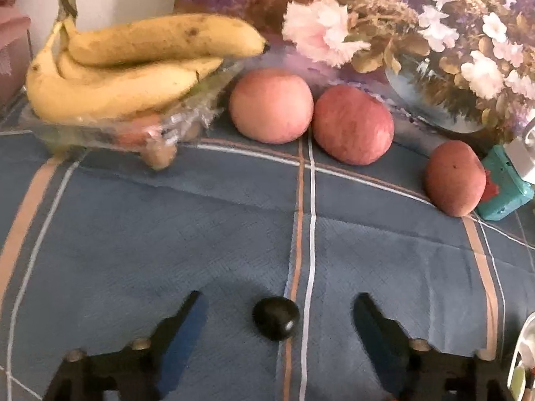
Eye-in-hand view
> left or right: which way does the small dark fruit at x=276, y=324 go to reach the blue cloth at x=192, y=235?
left
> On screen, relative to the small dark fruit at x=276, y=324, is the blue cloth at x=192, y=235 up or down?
up
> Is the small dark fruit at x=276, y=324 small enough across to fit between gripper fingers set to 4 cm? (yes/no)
yes
